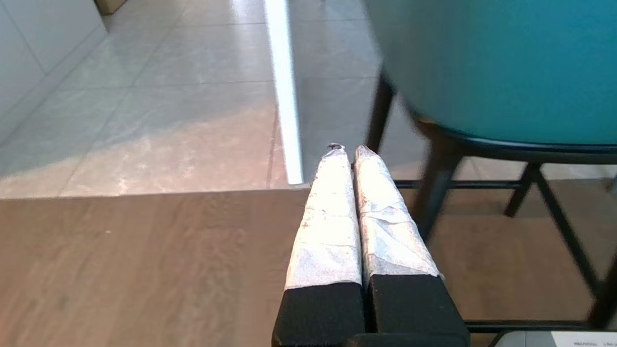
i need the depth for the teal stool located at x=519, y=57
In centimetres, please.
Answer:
~24.1 centimeters
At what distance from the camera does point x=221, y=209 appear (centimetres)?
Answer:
~99.8 centimeters
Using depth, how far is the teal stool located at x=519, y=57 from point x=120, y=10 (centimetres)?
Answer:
~239.3 centimeters
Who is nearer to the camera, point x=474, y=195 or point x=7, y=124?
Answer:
Point x=474, y=195
